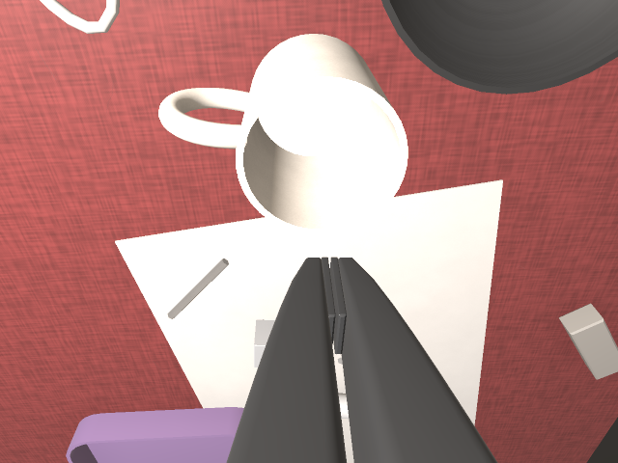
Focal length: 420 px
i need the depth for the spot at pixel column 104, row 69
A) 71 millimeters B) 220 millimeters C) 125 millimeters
B)
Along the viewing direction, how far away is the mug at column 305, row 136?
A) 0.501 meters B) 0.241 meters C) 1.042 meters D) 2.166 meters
B)
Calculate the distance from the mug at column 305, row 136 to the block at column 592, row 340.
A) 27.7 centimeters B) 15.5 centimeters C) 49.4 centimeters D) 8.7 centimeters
A)
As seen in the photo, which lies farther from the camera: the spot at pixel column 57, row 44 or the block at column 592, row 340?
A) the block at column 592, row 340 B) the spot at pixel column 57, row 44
A)
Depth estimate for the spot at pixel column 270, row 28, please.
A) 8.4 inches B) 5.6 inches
A)
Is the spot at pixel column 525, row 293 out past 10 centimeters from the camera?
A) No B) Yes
B)
